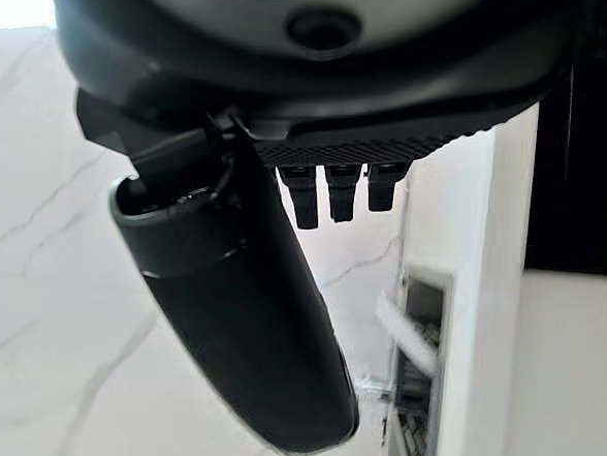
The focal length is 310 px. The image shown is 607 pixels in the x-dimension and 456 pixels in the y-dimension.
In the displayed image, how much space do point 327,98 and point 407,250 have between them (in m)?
0.74

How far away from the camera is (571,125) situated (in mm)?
344

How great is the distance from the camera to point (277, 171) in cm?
12.8

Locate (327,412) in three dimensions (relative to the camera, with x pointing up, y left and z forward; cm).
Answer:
(-4.7, -0.6, 7.8)

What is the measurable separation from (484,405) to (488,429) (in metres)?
0.02

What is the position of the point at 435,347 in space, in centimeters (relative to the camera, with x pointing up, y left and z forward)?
(-18.9, -20.8, 48.3)

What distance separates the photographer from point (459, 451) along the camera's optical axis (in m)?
0.31

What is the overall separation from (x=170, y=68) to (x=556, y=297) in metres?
0.43

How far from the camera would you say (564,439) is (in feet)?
1.07

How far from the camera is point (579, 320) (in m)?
0.33

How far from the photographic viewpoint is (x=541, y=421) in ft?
1.09

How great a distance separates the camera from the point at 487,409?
1.017 ft

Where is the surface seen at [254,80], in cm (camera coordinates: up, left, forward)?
(2.5, 0.8, 5.4)

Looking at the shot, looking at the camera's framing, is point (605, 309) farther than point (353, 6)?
Yes

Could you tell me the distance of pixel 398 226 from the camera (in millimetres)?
840

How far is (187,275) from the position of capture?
5.9 centimetres

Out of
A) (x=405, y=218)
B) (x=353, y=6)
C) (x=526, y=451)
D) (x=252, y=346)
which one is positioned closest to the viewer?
(x=353, y=6)

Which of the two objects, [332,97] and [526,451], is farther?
[526,451]

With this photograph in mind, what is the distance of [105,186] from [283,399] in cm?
99.1

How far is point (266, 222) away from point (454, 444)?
1.291ft

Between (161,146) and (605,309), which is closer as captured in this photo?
(161,146)

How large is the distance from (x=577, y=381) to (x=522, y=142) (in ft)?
0.87

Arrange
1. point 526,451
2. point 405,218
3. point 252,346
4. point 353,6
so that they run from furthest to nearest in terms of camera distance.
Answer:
point 405,218 > point 526,451 > point 252,346 > point 353,6
